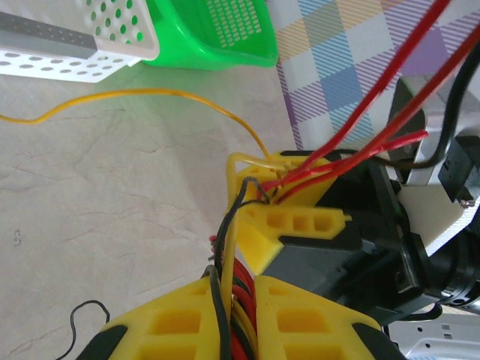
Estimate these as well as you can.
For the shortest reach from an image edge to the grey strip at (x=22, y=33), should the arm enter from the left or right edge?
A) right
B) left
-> B) left
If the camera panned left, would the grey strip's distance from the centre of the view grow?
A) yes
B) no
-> B) no
